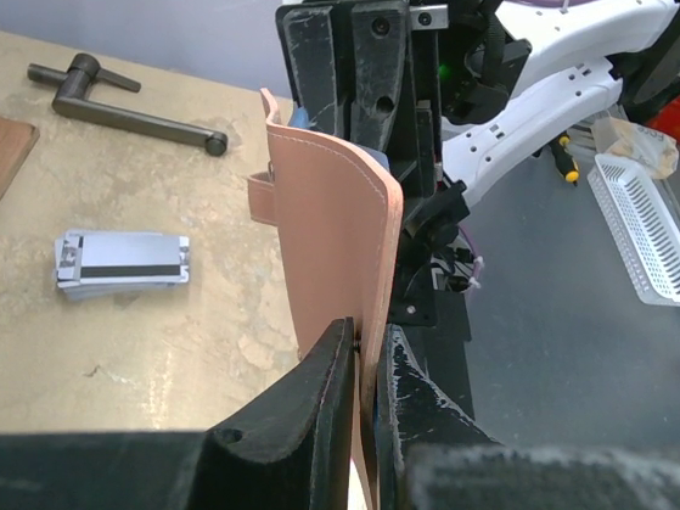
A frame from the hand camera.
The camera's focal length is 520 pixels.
### The spot at (x=332, y=32) — depth? Answer in centimetres. Tell me briefly.
Approximately 22.6 centimetres.

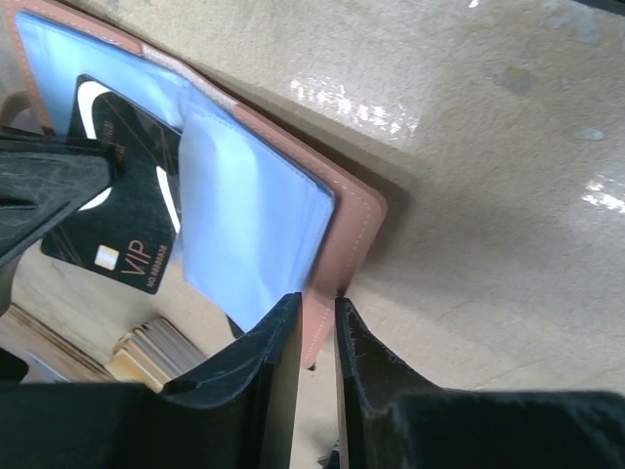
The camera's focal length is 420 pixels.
### The spot at (x=14, y=318) — depth? Answer in centimetres. Tell me briefly.
Approximately 43.3 centimetres.

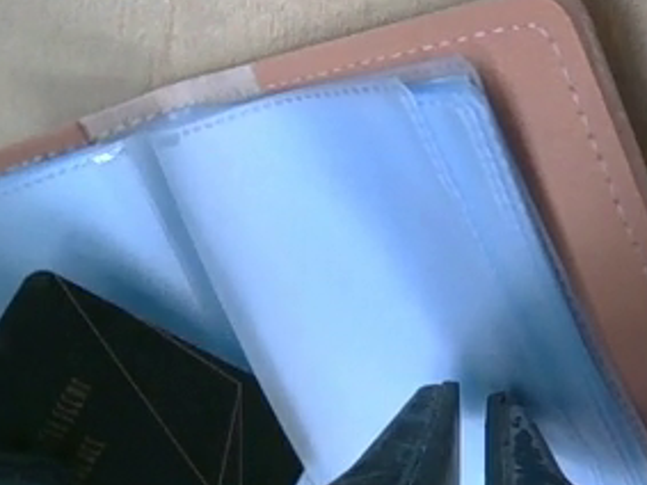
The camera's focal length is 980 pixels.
### The spot at (x=106, y=239) — depth? Answer in centimetres. Tell me briefly.
Approximately 17.0 centimetres.

